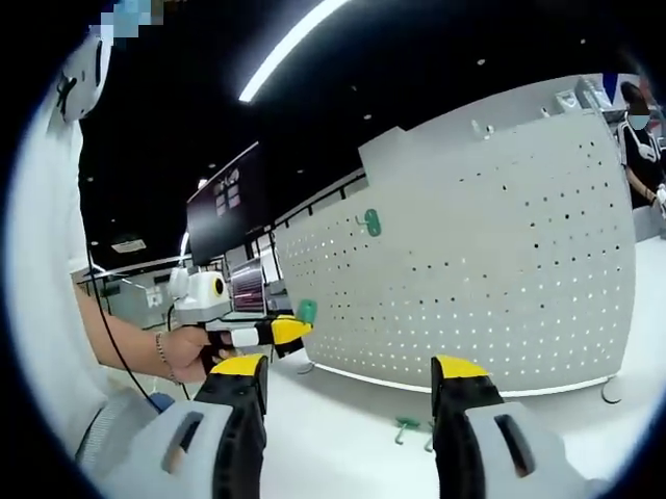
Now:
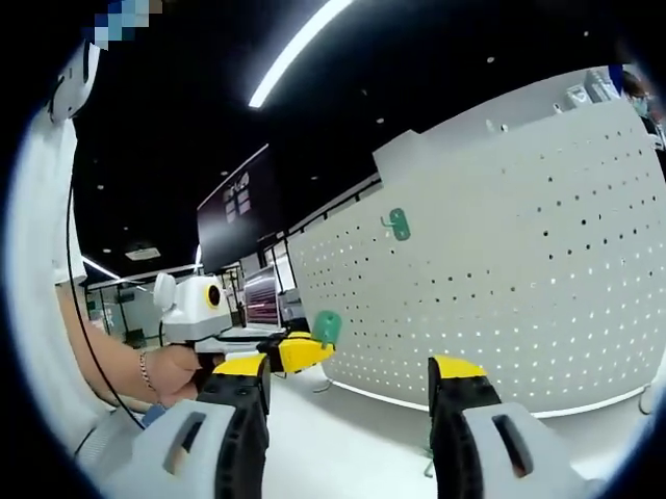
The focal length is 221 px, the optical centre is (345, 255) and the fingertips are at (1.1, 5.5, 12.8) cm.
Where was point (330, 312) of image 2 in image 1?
[312, 299]
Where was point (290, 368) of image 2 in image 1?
[279, 342]
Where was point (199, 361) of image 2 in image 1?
[208, 338]
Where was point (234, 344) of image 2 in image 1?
[236, 324]
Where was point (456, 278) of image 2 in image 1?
[434, 266]
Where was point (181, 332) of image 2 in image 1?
[194, 315]
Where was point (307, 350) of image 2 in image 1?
[293, 327]
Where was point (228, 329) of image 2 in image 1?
[228, 313]
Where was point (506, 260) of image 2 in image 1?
[479, 253]
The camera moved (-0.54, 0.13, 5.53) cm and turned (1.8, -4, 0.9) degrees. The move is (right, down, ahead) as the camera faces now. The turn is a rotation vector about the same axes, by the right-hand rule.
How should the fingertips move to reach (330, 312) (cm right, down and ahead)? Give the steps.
Same point in image 1: (312, 299)
Lens distortion: small
Without the rotation = (312, 299) rotated by (-1.8, 4, -0.9) degrees = (328, 306)
Parallax in y = 306 - 312 = -6 px, too small to triangulate
Depth ≈ 19.9 cm
Right of the camera ≈ -1.3 cm
Down from the camera ≈ 5.3 cm
Offset = (right, down, depth) - fingertips = (-1.3, 5.3, 19.9) - (1.1, 5.5, 12.8) = (-2.4, -0.2, 7.1) cm
Between the fingers? no
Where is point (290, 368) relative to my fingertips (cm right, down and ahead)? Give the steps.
Same point in image 1: (279, 342)
Lens distortion: too large to triangulate
Depth ≈ 17.0 cm
Right of the camera ≈ -4.7 cm
Down from the camera ≈ 9.9 cm
Offset = (right, down, depth) - fingertips = (-4.7, 9.9, 17.0) - (1.1, 5.5, 12.8) = (-5.8, 4.4, 4.2) cm
Between the fingers? no
